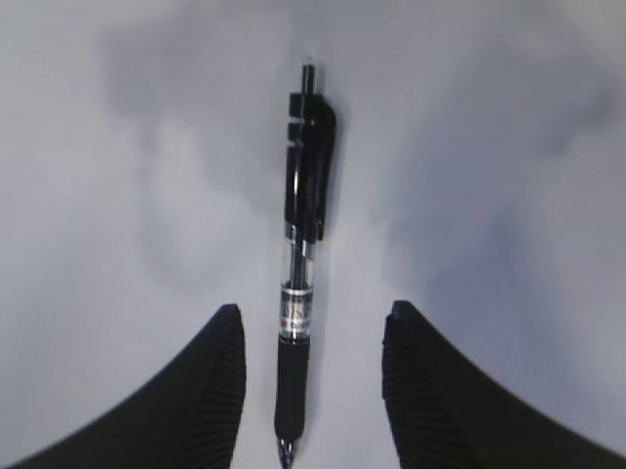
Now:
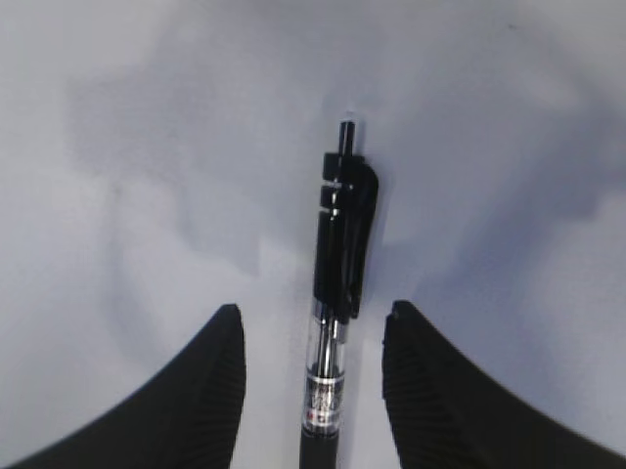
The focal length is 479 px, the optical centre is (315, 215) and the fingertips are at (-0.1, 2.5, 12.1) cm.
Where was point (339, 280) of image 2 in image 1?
[305, 204]
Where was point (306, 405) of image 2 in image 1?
[281, 316]
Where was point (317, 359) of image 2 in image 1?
[289, 275]
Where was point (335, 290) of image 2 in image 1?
[303, 214]
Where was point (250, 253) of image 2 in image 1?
[230, 182]
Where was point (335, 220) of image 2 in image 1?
[300, 152]
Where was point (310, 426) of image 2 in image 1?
[285, 333]
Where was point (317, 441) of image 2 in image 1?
[291, 345]
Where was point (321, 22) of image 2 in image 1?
out of view
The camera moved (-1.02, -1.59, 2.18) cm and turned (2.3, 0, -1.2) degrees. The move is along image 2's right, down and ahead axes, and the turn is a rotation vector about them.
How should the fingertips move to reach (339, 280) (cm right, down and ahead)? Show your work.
Match in image 1: (305, 204)
Lens distortion: small
With the camera's turn undone = (305, 204) rotated by (-2.3, 0, 1.2) degrees = (305, 223)
Shift in y = 223 - 280 = -57 px
Pixels from centre = 223 - 215 = 8 px
Depth = (focal length * move down - pixels from centre * move ahead) / shift = (479 * (-1.59) - 8 * 2.18) / (-57) = (-761.61 - 17.44) / (-57) = -779.05 / (-57) = 13.7 cm
Right of the camera = (x - centre x) * depth / focal length = (339 - 315) * 13.7 / 479 = 0.7 cm
Down from the camera = (y - centre y) * depth / focal length = (280 - 215) * 13.7 / 479 = 1.9 cm
From the fingertips = (right, down, depth) - fingertips = (0.7, 1.9, 13.7) - (-0.1, 2.5, 12.1) = (0.8, -0.6, 1.6) cm
Between the fingers? no
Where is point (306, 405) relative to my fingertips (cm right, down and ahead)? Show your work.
Match in image 1: (281, 316)
Lens distortion: small
With the camera's turn undone = (281, 316) rotated by (-2.3, 0, 1.2) degrees = (278, 336)
Shift in y = 336 - 405 = -69 px
Pixels from centre = 336 - 215 = 121 px
Depth = (focal length * move down - pixels from centre * move ahead) / shift = (479 * (-1.59) - 121 * 2.18) / (-69) = (-761.61 - 263.78) / (-69) = -1025.39 / (-69) = 14.9 cm
Right of the camera = (x - centre x) * depth / focal length = (306 - 315) * 14.9 / 479 = -0.3 cm
Down from the camera = (y - centre y) * depth / focal length = (405 - 215) * 14.9 / 479 = 5.9 cm
From the fingertips = (right, down, depth) - fingertips = (-0.3, 5.9, 14.9) - (-0.1, 2.5, 12.1) = (-0.2, 3.4, 2.8) cm
Between the fingers? no
